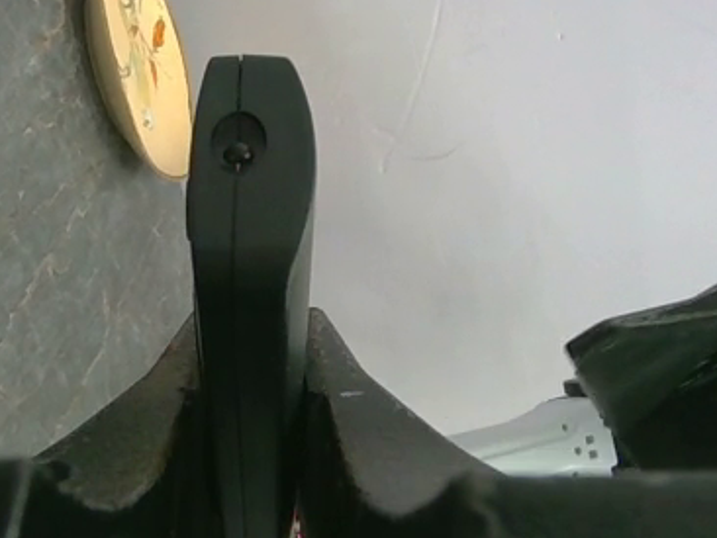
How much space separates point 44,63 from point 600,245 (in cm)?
54.9

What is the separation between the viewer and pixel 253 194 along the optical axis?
0.257 feet

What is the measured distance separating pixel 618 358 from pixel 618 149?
58.0 centimetres

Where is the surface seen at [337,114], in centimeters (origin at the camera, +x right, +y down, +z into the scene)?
(-2.0, -14.7, 72.8)

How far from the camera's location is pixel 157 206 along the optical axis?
61.4 centimetres

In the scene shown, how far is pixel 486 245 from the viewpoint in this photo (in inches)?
30.51

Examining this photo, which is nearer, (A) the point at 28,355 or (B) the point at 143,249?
(A) the point at 28,355

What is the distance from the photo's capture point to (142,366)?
1.712 ft

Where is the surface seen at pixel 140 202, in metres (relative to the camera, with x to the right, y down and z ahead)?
(-0.168, -0.051, 0.576)

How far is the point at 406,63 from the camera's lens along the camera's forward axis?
2.349ft

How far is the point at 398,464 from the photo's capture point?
82 millimetres

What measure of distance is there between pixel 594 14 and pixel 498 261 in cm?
24.5

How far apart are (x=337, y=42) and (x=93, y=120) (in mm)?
282

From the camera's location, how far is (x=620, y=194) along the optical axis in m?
0.759

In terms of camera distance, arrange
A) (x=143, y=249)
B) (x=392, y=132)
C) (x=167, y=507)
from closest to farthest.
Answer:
(x=167, y=507)
(x=143, y=249)
(x=392, y=132)

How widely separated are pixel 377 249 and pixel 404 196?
60 mm

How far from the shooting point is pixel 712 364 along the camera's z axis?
242mm

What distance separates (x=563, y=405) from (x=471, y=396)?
247mm

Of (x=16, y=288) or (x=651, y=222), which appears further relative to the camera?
(x=651, y=222)

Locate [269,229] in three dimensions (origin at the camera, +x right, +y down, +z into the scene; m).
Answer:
(-0.009, -0.004, 0.077)

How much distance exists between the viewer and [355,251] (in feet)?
2.533

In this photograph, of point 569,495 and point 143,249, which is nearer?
point 569,495

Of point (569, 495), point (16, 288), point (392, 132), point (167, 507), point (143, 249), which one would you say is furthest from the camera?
point (392, 132)
